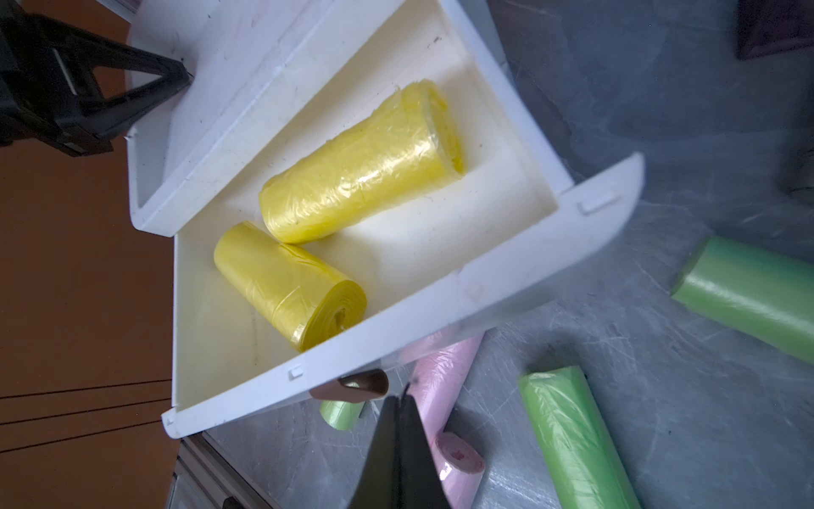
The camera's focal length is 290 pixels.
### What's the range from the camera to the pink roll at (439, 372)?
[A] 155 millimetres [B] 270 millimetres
B

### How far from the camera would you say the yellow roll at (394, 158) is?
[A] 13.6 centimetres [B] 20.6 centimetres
A

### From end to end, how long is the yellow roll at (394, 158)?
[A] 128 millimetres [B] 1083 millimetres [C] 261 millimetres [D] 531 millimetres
A

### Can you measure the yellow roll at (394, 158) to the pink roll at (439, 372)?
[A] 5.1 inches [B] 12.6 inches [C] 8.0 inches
C

